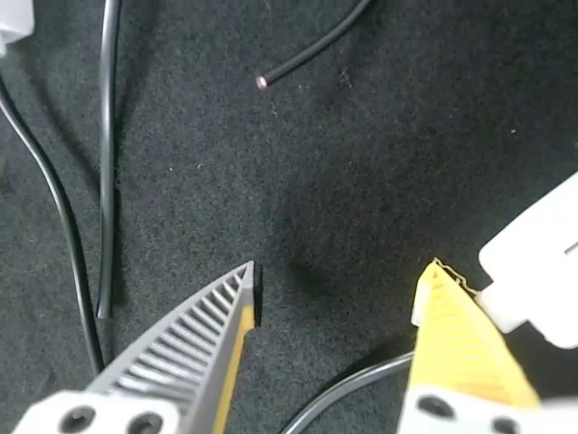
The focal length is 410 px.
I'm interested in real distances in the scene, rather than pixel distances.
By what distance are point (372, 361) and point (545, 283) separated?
5.7 centimetres

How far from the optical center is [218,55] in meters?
0.144

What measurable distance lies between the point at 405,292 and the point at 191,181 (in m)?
0.084

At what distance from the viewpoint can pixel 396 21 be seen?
12.6cm

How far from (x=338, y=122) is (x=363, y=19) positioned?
0.106 feet

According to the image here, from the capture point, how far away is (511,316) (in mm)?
109

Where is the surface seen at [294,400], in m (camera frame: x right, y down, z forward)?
(0.003, 0.064, 0.143)

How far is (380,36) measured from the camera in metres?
0.128

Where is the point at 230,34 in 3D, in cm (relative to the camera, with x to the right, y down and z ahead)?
(-2.0, -6.3, 14.2)

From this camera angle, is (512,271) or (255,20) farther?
(255,20)

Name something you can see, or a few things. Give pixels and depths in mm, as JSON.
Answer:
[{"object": "socket", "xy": [541, 262], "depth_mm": 105}]

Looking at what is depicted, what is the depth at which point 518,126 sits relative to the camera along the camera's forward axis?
0.387 feet

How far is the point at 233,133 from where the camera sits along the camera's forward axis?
0.143m

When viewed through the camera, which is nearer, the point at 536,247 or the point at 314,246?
the point at 536,247

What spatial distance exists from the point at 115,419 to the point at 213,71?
0.376 ft

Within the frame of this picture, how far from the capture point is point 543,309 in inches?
4.15

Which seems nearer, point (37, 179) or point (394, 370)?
point (394, 370)

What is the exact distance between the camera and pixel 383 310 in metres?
0.132
